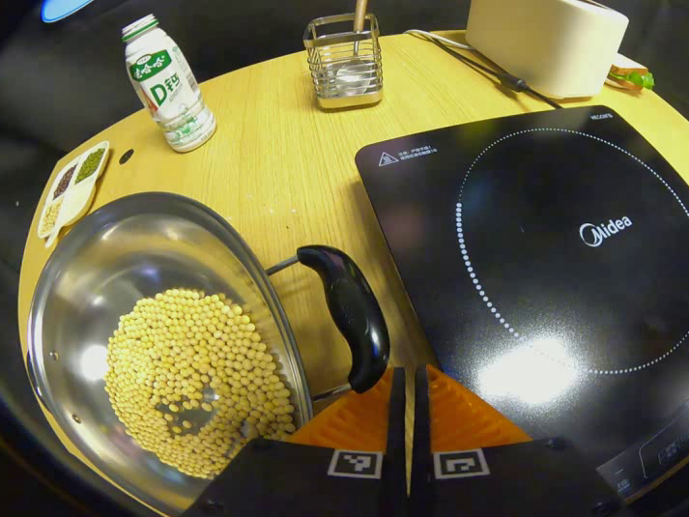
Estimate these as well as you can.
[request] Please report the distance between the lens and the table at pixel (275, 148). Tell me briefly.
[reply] It's 29.2 cm away.
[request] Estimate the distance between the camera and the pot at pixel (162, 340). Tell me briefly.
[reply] 20.5 cm from the camera.
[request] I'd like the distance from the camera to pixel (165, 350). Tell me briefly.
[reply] The depth is 20.1 cm.
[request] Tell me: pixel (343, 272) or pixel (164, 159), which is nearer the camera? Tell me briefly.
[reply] Pixel (343, 272) is the nearer one.
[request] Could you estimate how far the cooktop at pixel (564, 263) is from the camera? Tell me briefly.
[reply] It's about 13.8 cm away.
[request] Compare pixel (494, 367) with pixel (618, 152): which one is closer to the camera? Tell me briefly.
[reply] pixel (494, 367)
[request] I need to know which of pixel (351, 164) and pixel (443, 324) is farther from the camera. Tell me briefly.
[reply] That would be pixel (351, 164).
